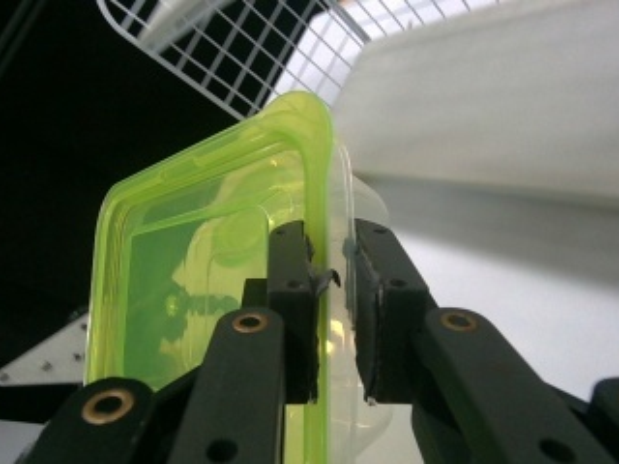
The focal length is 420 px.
Query: So how far away from us is the point at column 51, row 207 in this picture, in metres?
Result: roughly 1.090 m
Query: Camera-to-point at column 538, row 227 range, in metres?
Result: roughly 0.241 m
Query: How far is the point at column 530, row 134 away from the point at column 20, row 370, in metres?
Result: roughly 0.350 m
Query: How far is the point at column 262, row 310 from me, looking through this camera, in metres?
Result: roughly 0.077 m
Query: Need depth of the point at column 8, row 101 from the camera. In metres, please.
Result: roughly 0.979 m
Query: The point at column 8, row 101 and the point at column 262, row 310: distance, in metres?
Result: roughly 1.201 m
Query: What distance is the point at column 430, row 84 from the camera at, in metres?
Result: roughly 0.340 m
Query: depth of the point at column 20, row 370
In metres, please.
Result: roughly 0.262 m
